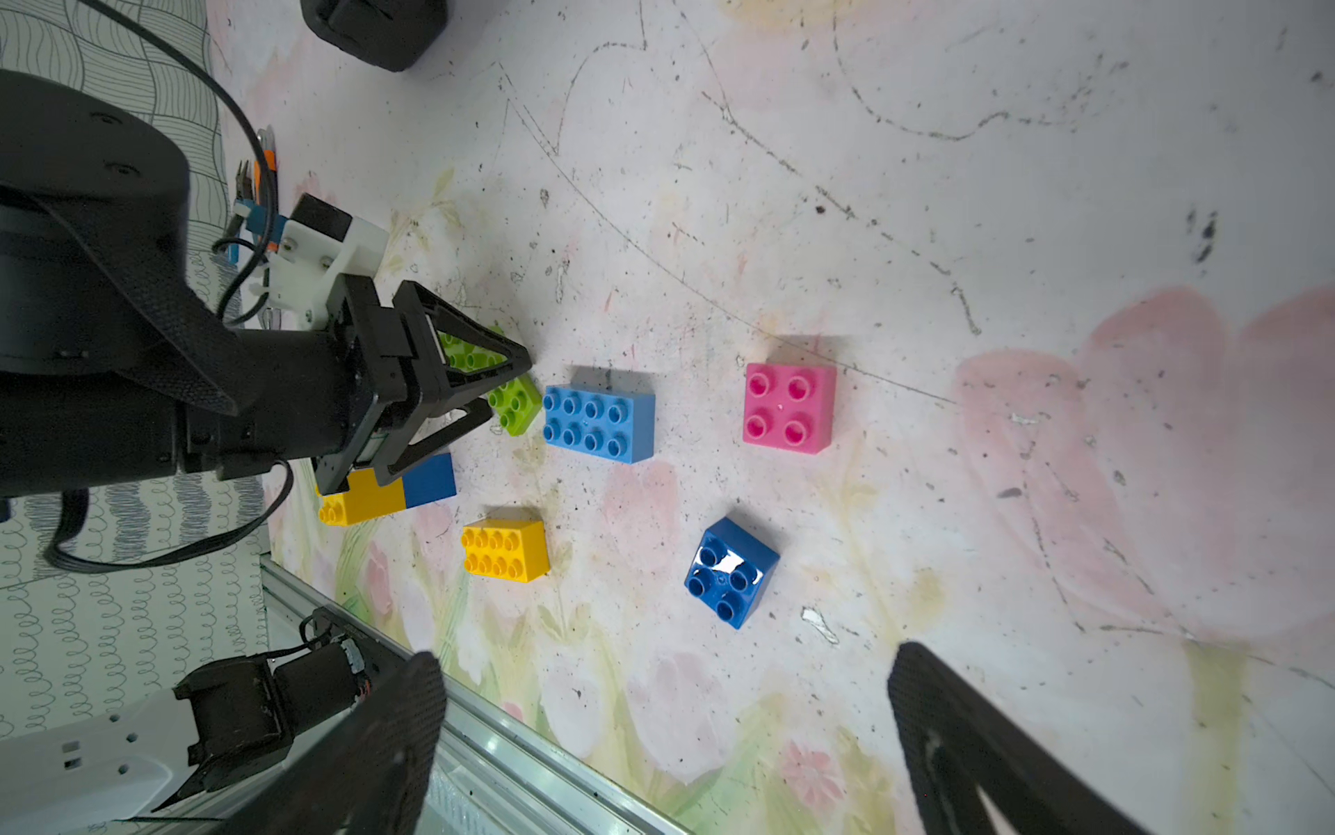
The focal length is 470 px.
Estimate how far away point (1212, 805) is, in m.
0.142
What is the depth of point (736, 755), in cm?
24.0
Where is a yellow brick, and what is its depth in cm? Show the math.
Location: (503, 543)
Opposite edges: (504, 578), (506, 520)
Apparent size = √((506 − 504)² + (578 − 520)²) = 58 px
Actual size ≈ 3.6 cm
Depth = focal length × actual size ÷ apparent size = 470 × 3.6 ÷ 58 = 29.2 cm
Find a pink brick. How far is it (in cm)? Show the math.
Location: (790, 392)
Opposite edges: (746, 405), (832, 411)
Apparent size = √((832 − 746)² + (411 − 405)²) = 86 px
Actual size ≈ 3.4 cm
Depth = focal length × actual size ÷ apparent size = 470 × 3.4 ÷ 86 = 18.6 cm
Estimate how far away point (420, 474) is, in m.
0.343
